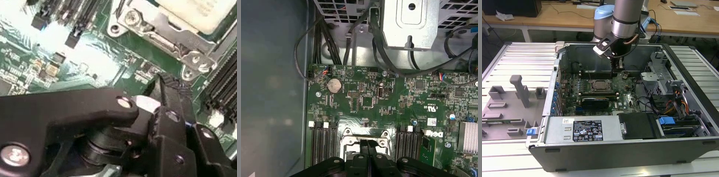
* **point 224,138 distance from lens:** 23.4 centimeters.
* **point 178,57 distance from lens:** 20.2 centimeters.
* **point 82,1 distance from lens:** 19.4 centimeters.
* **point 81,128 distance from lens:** 9.7 centimeters.
